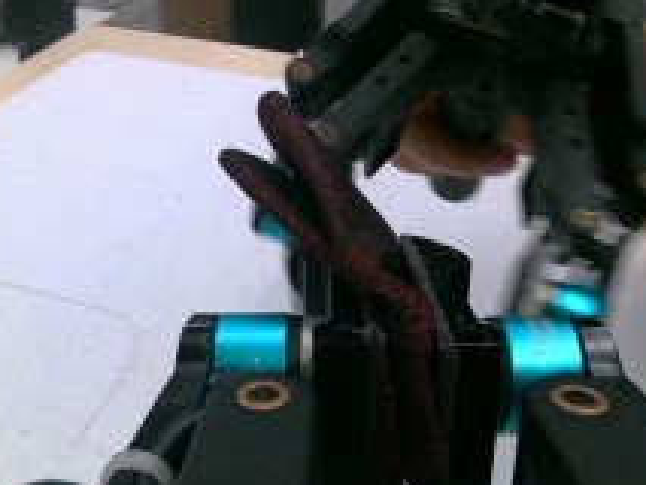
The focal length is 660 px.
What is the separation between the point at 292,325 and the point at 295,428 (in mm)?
24

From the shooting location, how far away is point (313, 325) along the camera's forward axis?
88mm

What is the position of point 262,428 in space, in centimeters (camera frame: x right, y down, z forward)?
(-0.6, 1.9, 6.6)

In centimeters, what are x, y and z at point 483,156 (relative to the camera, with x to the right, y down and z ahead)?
(5.9, -3.1, 24.1)

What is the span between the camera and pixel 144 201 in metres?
0.433

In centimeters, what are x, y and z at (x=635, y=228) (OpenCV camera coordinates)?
(8.4, -0.4, 17.7)

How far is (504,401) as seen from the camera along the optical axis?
0.277 ft

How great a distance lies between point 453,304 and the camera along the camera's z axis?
9.2cm

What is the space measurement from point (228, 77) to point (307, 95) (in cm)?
43.0

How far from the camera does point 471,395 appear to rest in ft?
0.273

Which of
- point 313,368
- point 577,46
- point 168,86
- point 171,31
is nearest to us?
point 313,368

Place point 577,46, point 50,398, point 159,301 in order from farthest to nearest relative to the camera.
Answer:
1. point 159,301
2. point 50,398
3. point 577,46

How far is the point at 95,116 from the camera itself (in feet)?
1.721

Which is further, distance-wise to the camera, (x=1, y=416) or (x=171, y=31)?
(x=171, y=31)

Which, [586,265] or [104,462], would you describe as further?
[104,462]

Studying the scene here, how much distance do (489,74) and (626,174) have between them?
0.049 m

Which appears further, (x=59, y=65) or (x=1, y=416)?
(x=59, y=65)

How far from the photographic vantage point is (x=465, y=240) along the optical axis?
1.384ft

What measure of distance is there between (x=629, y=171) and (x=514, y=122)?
63 millimetres

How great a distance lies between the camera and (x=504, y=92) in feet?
0.648

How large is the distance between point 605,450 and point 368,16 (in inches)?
6.16

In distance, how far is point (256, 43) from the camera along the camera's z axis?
228.1 cm

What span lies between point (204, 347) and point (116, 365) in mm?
251
